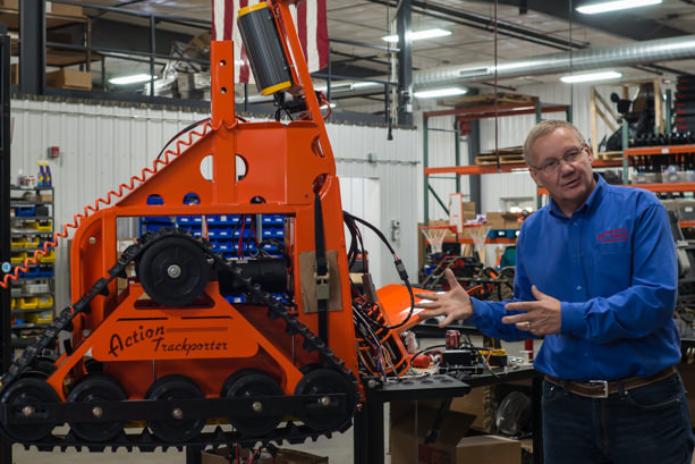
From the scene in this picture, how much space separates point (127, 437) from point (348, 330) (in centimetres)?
71

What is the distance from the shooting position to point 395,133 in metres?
14.4

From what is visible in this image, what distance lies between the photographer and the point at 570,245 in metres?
2.84

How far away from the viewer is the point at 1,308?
3727mm

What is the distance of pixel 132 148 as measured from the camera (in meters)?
11.4

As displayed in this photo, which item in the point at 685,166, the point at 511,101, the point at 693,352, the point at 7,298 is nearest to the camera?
the point at 7,298

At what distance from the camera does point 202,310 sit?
267 cm

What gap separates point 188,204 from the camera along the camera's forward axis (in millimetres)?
2942

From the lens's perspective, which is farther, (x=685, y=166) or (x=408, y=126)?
(x=408, y=126)

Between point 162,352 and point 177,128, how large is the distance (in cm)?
964

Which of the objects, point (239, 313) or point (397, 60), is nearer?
point (239, 313)

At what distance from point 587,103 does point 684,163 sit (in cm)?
1282

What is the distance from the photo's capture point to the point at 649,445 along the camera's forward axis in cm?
263

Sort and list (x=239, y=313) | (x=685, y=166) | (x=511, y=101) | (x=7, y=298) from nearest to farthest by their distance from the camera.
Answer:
(x=239, y=313) → (x=7, y=298) → (x=685, y=166) → (x=511, y=101)

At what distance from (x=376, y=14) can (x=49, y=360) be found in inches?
584

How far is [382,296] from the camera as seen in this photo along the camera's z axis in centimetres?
395

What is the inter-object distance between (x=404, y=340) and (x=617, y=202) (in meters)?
1.30

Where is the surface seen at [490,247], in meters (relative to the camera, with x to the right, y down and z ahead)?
(3.56, 0.40, 23.03)

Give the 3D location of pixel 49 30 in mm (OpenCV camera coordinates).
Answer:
(-3721, -2524, 11804)

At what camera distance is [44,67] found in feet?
34.7

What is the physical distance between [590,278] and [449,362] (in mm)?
1285

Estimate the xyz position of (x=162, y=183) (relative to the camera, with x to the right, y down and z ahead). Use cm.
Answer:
(-59, -16, 301)

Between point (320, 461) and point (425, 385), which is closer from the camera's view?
point (425, 385)
